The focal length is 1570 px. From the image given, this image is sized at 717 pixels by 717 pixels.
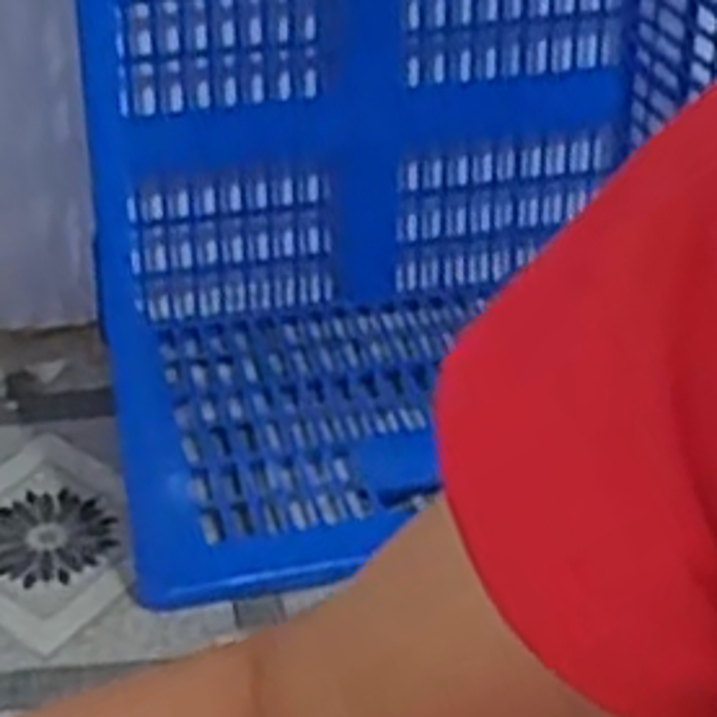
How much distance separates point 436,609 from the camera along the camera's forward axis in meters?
0.357

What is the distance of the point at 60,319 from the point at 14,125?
246mm

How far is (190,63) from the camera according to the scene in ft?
5.351

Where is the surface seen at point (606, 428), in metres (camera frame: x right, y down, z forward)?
(0.043, 0.012, 0.277)

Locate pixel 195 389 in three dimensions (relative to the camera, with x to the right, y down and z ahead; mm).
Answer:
(-172, 32, 1661)

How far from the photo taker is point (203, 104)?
1656 mm

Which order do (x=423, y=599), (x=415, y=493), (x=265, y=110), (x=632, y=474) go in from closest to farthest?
(x=632, y=474)
(x=423, y=599)
(x=415, y=493)
(x=265, y=110)

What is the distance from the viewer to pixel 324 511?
1493 millimetres

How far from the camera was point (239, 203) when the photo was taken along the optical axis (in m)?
1.720

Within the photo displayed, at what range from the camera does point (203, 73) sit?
5.369 ft

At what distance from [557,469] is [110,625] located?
1.142m

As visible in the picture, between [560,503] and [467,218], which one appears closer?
[560,503]

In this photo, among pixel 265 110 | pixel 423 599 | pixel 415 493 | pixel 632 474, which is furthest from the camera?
pixel 265 110

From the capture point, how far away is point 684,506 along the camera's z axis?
26.1 cm

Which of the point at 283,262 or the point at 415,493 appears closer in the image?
the point at 415,493

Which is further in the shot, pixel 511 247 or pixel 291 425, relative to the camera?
pixel 511 247

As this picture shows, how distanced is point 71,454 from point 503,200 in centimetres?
56.9

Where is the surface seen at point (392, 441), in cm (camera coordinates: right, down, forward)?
(3.3, 8.1, 157.7)

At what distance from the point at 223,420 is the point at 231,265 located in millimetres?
203

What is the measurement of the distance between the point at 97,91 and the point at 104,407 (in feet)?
1.081

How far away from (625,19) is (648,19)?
0.156 ft

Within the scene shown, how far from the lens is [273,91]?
5.484 feet

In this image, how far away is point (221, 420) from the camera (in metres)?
1.623
